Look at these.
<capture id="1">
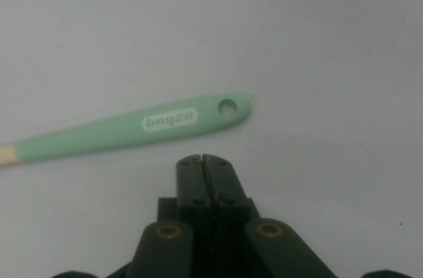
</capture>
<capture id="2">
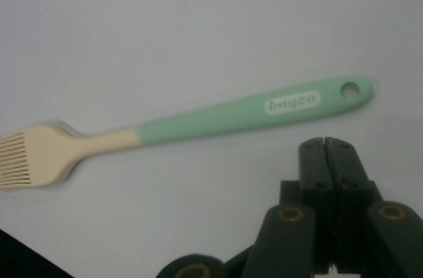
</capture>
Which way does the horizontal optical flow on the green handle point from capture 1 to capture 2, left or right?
right

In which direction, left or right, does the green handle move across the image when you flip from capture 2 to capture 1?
left

